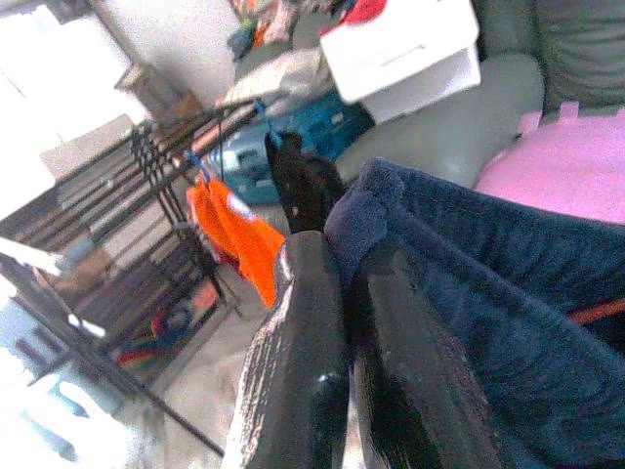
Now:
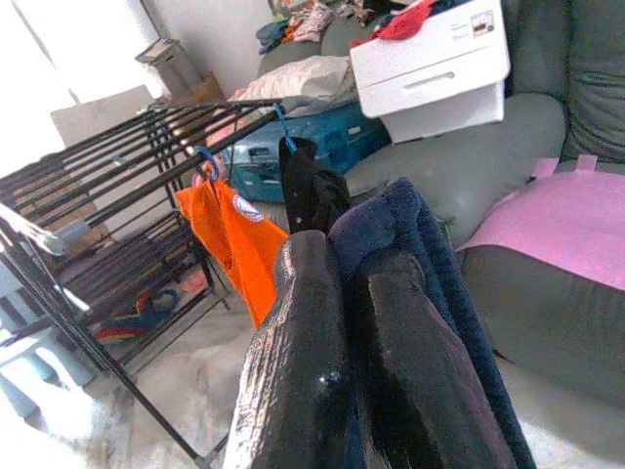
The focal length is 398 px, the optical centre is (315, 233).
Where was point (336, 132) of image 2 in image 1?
[319, 123]
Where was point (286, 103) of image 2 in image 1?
[265, 98]
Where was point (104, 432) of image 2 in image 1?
[140, 454]
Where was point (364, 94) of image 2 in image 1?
[341, 79]
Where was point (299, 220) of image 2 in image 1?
[296, 210]
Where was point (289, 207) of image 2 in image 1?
[284, 200]
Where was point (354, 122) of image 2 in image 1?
[335, 110]
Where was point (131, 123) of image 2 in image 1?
[116, 146]
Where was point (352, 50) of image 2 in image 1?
[321, 39]
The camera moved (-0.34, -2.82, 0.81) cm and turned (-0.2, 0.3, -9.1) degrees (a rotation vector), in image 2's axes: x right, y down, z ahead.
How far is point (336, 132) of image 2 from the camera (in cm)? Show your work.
Match in image 1: (319, 123)
Lens distortion: small
Without the rotation = (319, 123) rotated by (0.2, -0.3, 9.1) degrees = (334, 123)
Shift in y = 123 - 132 = -9 px, too small to triangulate
Depth ≈ 115.9 cm
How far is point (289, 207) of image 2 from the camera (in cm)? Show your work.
Match in image 1: (284, 200)
Lens distortion: small
Without the rotation = (284, 200) rotated by (0.2, -0.3, 9.1) degrees = (288, 194)
Shift in y = 194 - 207 = -13 px
Pixels from centre = 194 - 233 = -39 px
Depth = (focal length · move down - pixels from centre · move ahead) / shift = (398 · (-2.82) - (-39) · 0.81) / (-13) = (-1122.36 - (-31.59)) / (-13) = -1090.77 / (-13) = 83.9 cm
